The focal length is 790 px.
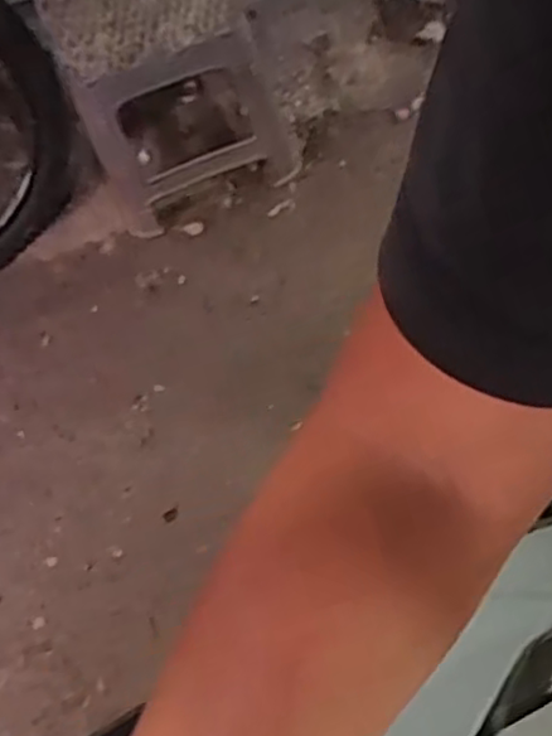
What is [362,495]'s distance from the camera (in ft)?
0.803

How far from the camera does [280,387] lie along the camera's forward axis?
1486 mm

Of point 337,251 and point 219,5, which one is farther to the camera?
point 337,251

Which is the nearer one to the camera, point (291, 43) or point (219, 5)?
point (219, 5)

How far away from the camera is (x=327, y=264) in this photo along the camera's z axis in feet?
5.098

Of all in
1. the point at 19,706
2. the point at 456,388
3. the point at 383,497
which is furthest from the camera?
the point at 19,706

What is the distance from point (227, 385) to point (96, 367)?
0.255 m

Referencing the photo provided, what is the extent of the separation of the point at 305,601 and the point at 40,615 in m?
1.281

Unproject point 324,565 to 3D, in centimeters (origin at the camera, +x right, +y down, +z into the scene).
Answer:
(1.5, 6.2, 24.4)

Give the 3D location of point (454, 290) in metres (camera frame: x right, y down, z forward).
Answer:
(0.048, -0.020, 0.211)

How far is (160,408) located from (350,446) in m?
1.291

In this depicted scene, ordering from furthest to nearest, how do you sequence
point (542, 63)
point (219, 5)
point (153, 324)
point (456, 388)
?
point (153, 324), point (219, 5), point (456, 388), point (542, 63)

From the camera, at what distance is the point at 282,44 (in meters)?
1.671

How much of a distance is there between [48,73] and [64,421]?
0.597m

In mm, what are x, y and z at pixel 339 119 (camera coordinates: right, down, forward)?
(133, -487, 1639)

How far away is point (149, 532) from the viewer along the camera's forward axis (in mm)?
1431

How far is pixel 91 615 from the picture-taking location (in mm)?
1393

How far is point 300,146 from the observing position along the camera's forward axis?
163.6cm

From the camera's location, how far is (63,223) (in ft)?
5.429

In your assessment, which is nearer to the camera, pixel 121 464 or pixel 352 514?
pixel 352 514

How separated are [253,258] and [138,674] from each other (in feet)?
2.605

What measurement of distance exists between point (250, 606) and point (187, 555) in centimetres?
120.2

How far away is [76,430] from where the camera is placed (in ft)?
4.978
